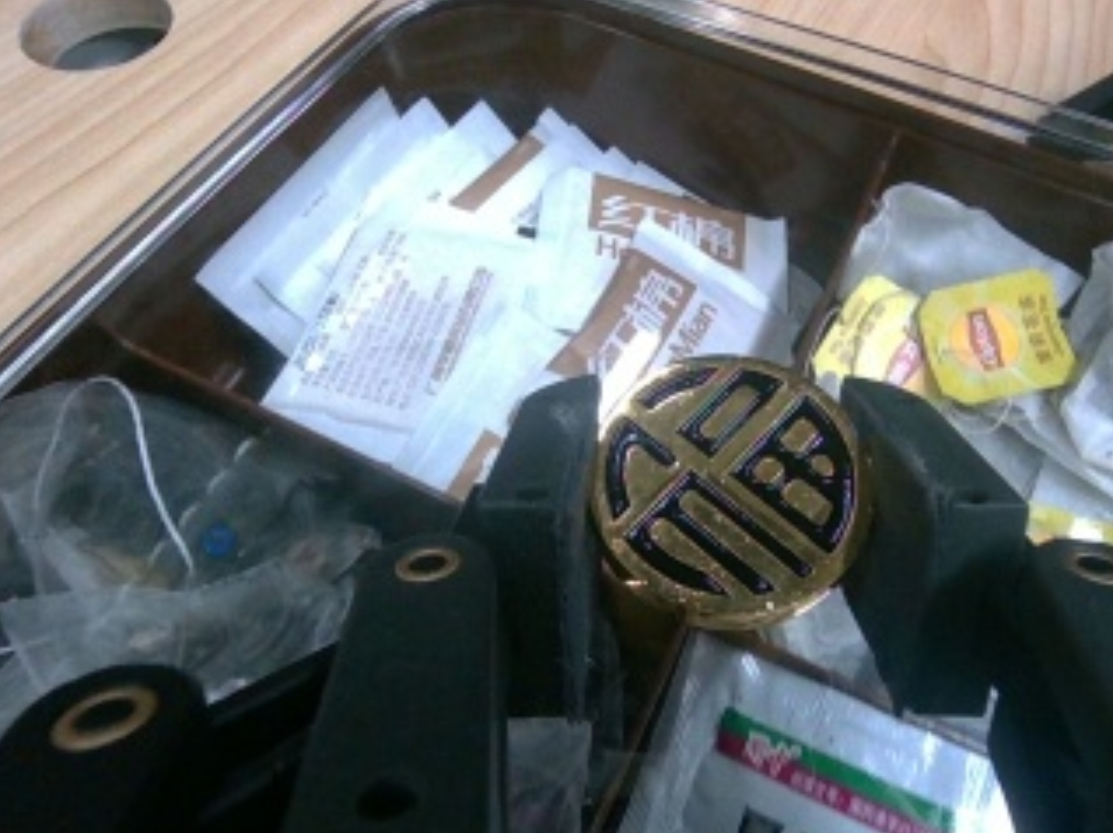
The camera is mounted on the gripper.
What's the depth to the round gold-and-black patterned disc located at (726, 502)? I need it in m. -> About 0.089 m.
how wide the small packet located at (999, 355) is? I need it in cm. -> About 3.0 cm.
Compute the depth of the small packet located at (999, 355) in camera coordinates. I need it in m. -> About 0.170 m.
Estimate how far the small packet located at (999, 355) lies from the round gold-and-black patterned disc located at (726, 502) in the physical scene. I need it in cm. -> About 11.0 cm.
